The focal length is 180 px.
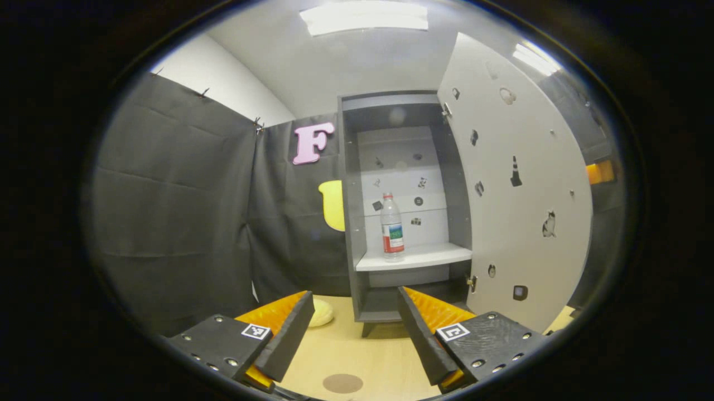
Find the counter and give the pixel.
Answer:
[362, 351]

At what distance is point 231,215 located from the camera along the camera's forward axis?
90.7cm

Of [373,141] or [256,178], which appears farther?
[256,178]

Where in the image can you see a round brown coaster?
(342, 383)

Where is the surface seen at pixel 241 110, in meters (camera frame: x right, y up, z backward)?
(-1.229, 1.135, -1.389)

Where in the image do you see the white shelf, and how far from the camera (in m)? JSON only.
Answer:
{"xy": [415, 258], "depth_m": 0.510}

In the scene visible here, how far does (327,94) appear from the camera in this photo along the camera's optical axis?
2240mm

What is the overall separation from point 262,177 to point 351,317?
108.0 centimetres

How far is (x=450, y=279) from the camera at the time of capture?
2.039ft

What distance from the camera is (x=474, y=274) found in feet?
1.29

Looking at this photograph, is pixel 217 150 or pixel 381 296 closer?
pixel 381 296

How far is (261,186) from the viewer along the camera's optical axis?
1057 millimetres

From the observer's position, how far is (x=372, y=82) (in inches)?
77.70

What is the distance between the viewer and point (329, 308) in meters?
0.62

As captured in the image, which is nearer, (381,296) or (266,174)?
(381,296)

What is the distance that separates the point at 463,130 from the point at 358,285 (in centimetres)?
61.6

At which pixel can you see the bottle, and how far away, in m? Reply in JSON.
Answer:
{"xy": [392, 228], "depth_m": 0.519}

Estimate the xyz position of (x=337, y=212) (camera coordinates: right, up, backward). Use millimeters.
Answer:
(-97, -61, -953)

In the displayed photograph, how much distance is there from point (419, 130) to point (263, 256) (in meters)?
1.23

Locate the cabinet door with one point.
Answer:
(519, 189)

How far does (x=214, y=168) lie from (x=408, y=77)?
8.307 ft

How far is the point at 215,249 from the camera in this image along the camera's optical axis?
730 mm
